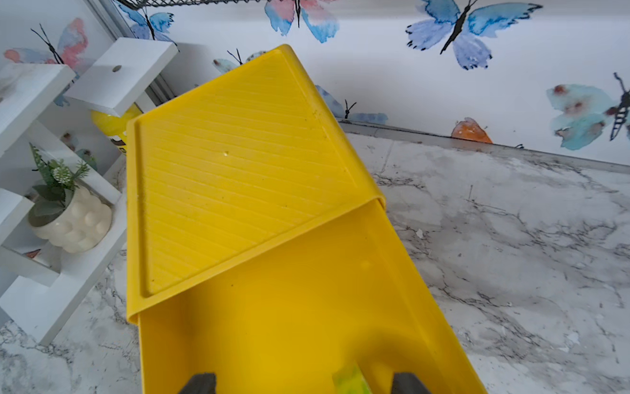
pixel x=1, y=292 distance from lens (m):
0.529
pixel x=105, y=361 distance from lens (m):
0.423
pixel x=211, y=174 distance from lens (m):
0.255
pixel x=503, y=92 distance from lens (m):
0.449
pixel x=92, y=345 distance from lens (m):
0.439
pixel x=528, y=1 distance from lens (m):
0.368
